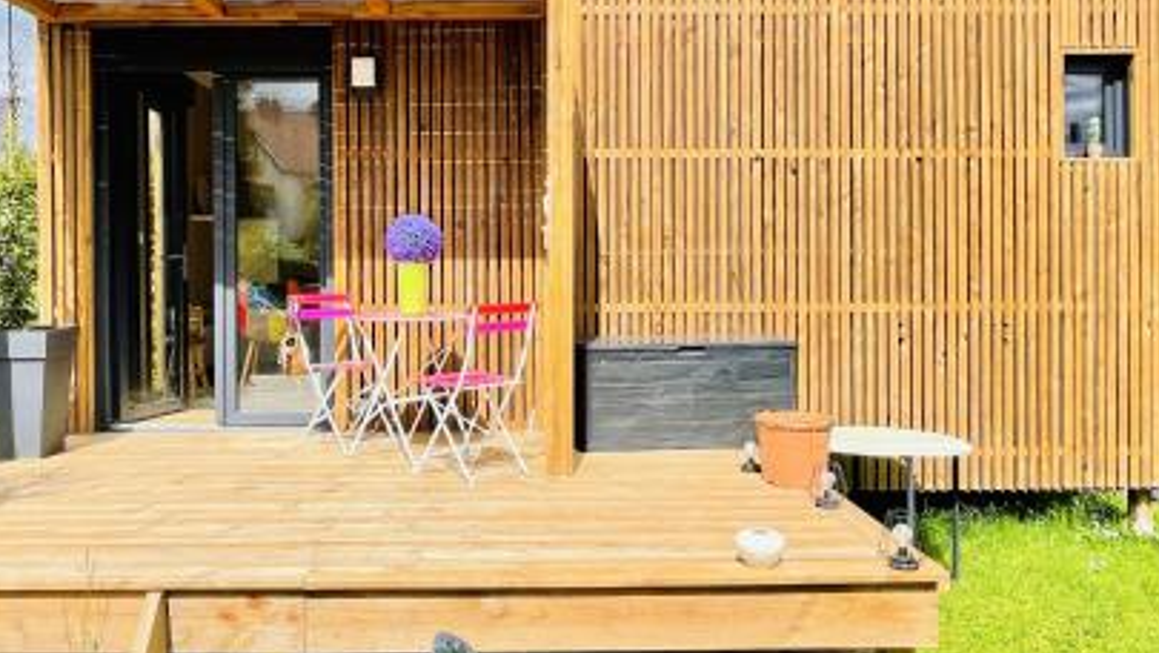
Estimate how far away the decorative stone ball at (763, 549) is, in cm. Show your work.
Endpoints: (734, 547), (786, 547)
Real span ≈ 16.2 cm
Span in the image = 786 - 734 = 52 px
Focal length ≈ 900 px
Distance from the camera = focal length × real span / span in the image = 900 × 16.2 / 52 = 280.4 cm
